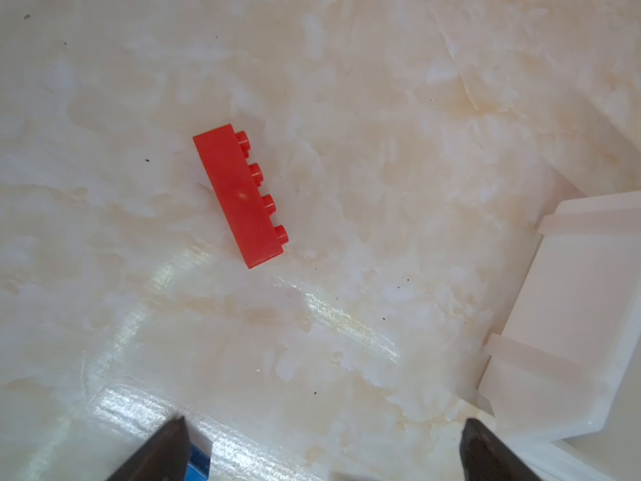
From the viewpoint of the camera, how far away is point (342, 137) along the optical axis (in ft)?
0.674

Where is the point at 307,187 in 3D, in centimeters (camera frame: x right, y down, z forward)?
(-0.8, -3.0, 20.0)

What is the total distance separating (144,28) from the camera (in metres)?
0.179

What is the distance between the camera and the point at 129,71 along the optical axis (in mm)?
177

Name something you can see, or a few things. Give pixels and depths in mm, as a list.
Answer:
- red lego [240, 195]: 160 mm

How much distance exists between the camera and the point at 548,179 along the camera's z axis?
0.244 metres

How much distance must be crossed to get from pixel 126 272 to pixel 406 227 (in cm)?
16.7

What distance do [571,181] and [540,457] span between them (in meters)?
0.185

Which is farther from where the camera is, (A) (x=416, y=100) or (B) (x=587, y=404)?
(A) (x=416, y=100)

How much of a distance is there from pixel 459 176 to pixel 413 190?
0.037 meters

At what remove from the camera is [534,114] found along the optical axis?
0.793 ft

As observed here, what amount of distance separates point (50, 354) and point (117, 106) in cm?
12.4

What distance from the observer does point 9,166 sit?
0.536 feet

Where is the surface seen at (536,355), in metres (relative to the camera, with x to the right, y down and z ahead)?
(0.129, 0.064, 0.191)

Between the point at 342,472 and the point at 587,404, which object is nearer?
the point at 587,404

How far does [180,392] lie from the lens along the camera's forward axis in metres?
0.182

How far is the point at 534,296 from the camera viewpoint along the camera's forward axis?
0.727ft
